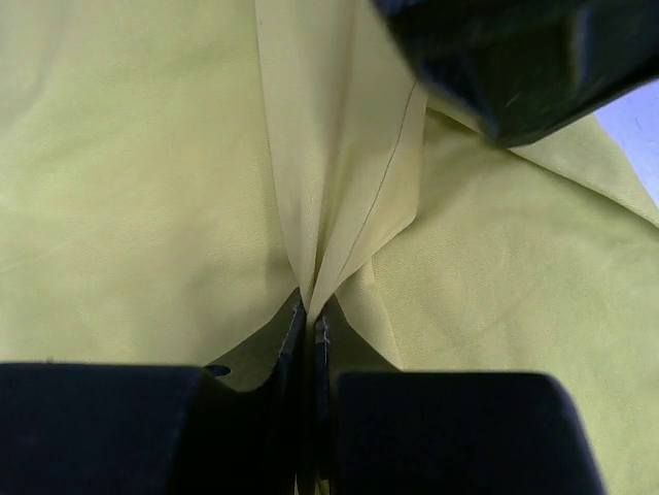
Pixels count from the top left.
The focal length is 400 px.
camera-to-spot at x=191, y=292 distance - 15.2 cm
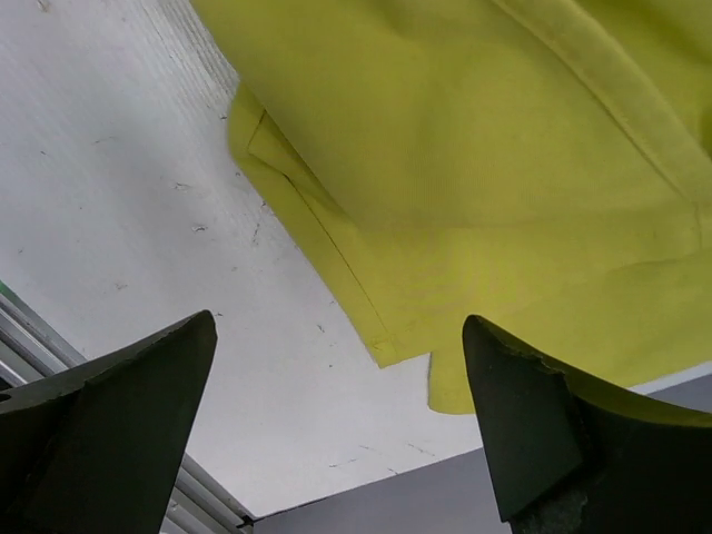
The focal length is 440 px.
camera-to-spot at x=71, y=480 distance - 7.4 cm
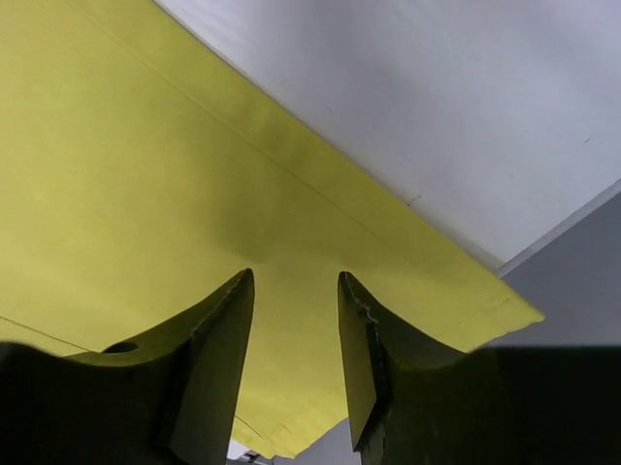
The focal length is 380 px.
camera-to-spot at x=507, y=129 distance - 12.5 cm
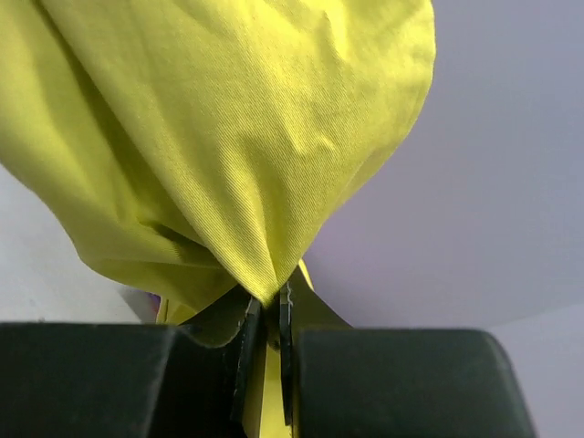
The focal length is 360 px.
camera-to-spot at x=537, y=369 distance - 44.1 cm
